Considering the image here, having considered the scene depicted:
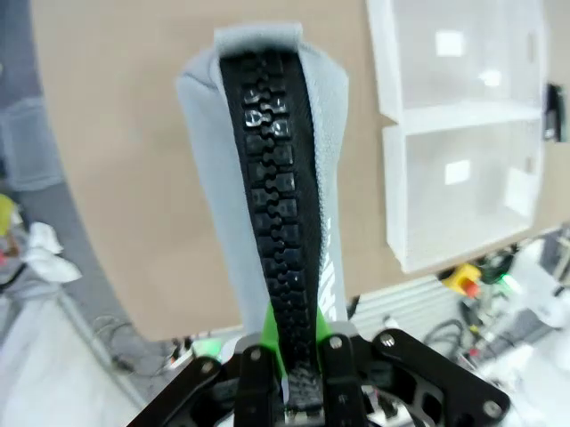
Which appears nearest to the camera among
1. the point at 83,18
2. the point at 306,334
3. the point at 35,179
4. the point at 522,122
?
the point at 306,334

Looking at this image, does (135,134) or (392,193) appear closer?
(135,134)

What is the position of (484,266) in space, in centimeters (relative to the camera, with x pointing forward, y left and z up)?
(76.0, -53.9, -13.0)

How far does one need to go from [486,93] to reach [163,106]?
481 mm

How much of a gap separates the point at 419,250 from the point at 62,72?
0.568 metres

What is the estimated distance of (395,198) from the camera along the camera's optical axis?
430mm

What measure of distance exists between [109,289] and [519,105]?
1.723 m

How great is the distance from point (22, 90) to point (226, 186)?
1435 millimetres

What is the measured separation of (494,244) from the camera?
0.572m

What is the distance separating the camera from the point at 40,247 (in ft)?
3.993

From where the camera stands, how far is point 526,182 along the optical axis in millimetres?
458

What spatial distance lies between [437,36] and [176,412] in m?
0.498

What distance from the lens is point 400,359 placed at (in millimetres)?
90

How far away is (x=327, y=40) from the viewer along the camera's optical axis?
0.359 m

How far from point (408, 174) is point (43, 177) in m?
1.420

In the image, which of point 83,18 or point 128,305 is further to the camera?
point 128,305

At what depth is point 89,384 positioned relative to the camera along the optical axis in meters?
1.373

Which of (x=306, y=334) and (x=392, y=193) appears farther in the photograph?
(x=392, y=193)

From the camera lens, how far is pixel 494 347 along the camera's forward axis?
0.984m

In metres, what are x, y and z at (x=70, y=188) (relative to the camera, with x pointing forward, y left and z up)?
(0.374, 0.295, 0.042)

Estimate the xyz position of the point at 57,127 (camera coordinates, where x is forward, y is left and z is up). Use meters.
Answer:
(0.334, 0.298, 0.118)

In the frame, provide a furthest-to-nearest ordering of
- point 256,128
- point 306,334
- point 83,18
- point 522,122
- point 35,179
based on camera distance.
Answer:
point 35,179
point 522,122
point 83,18
point 306,334
point 256,128

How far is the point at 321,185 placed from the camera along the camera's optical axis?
0.313ft
